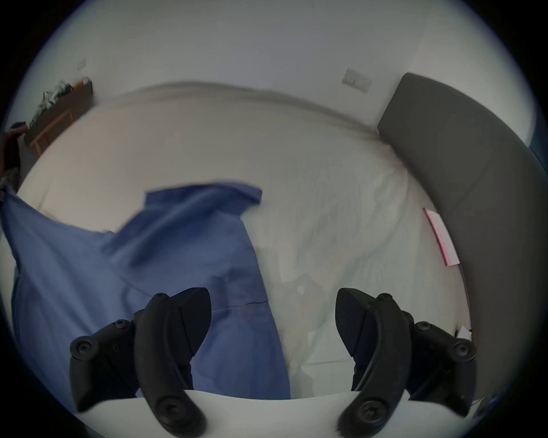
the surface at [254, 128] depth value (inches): 14.3
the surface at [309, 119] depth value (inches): 19.8
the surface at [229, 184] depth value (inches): 7.9
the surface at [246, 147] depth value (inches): 12.1
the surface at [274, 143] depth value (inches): 13.4
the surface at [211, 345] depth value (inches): 4.6
